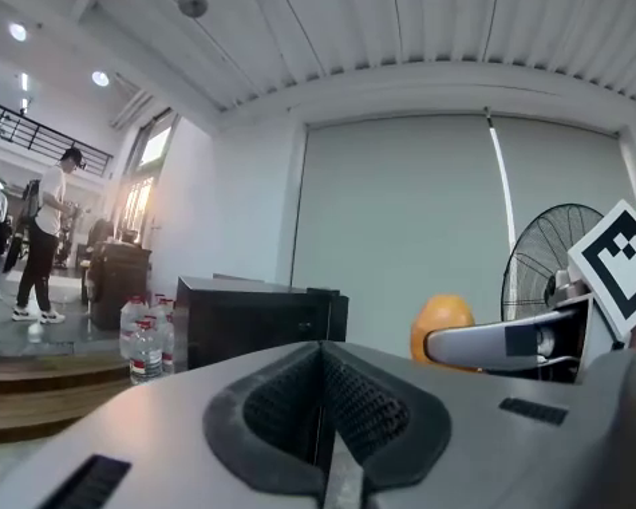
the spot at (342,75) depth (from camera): 1.6 m
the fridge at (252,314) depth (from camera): 0.5 m
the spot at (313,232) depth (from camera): 1.9 m
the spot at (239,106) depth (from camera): 2.1 m
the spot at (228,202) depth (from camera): 2.0 m
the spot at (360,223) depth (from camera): 1.7 m
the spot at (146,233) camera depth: 2.7 m
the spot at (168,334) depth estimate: 1.5 m
